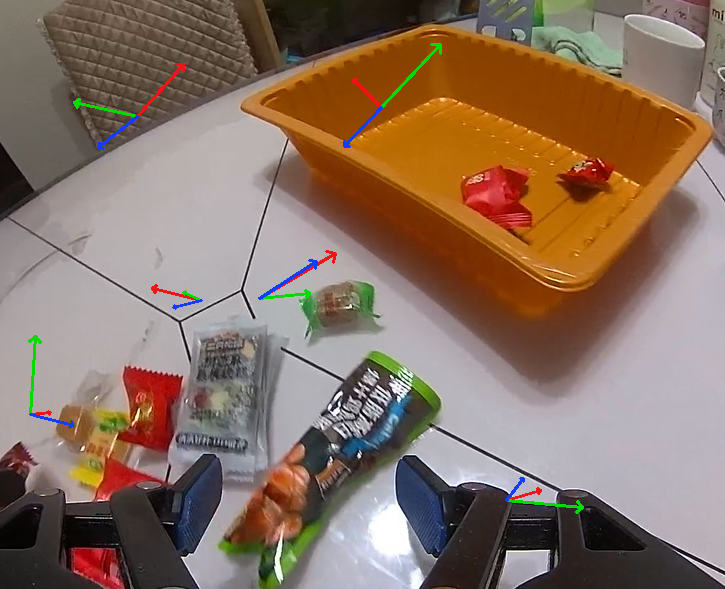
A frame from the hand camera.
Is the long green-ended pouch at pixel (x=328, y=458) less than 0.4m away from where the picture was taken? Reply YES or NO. YES
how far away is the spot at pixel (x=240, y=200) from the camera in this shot 0.354m
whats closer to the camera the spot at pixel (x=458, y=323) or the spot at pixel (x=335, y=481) the spot at pixel (x=335, y=481)
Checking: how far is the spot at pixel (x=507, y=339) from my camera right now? 0.235m
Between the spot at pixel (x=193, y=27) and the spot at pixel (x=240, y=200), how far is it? 0.826m
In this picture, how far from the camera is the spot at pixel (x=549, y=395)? 0.211m
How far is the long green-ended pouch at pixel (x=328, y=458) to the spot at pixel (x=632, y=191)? 0.280m
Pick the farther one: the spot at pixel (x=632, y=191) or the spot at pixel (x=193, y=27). the spot at pixel (x=193, y=27)
